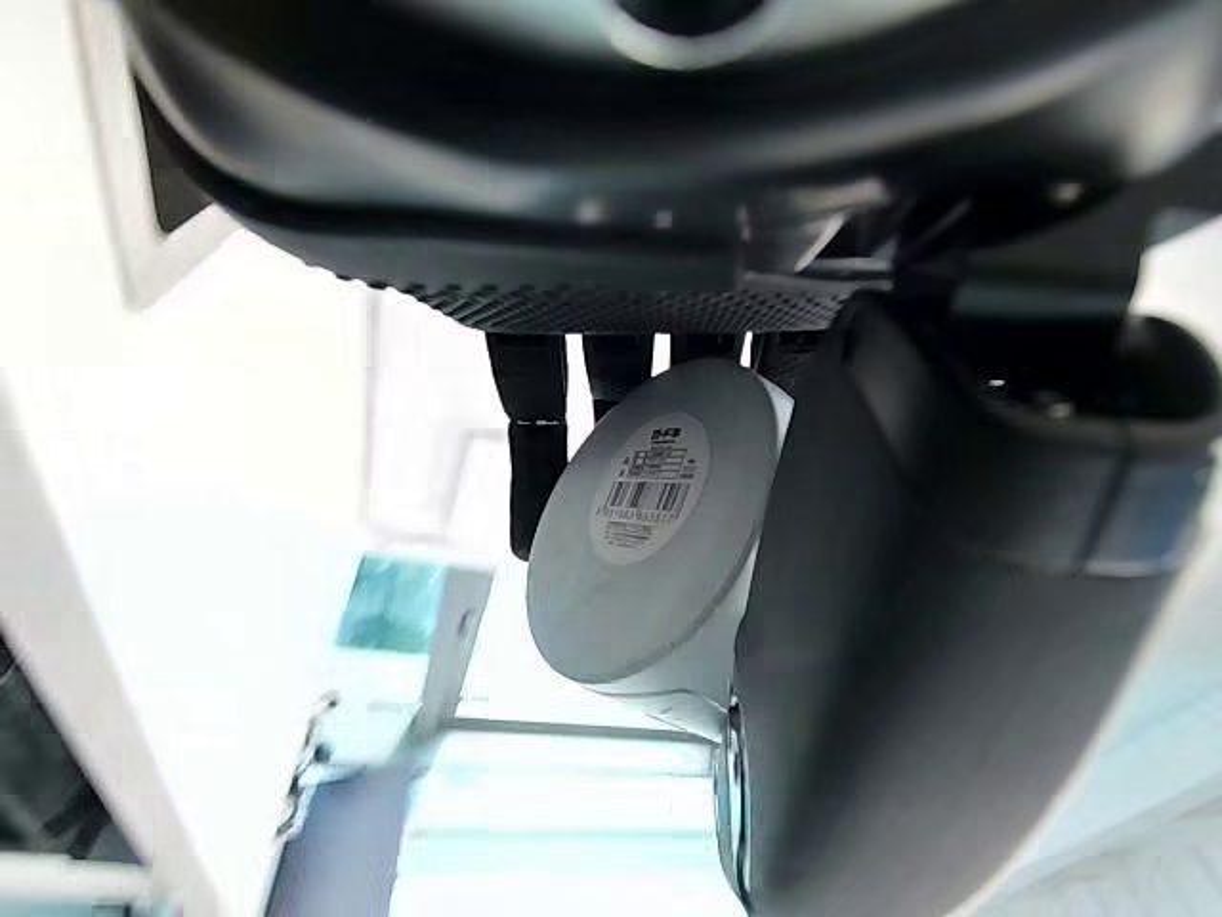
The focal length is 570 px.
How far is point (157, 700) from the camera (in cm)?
36.1
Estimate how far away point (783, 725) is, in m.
0.060
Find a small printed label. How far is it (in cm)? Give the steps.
Pixel: (652, 488)
Opposite edges: (602, 559), (696, 419)
Size in the image = sqrt((696 - 602)**2 + (559 - 419)**2) = 169 px
Physical size ~ 3.2 cm
Distance from the camera = focal length * physical size / size in the image = 570 * 3.2 / 169 = 10.8 cm
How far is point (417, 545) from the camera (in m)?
1.008
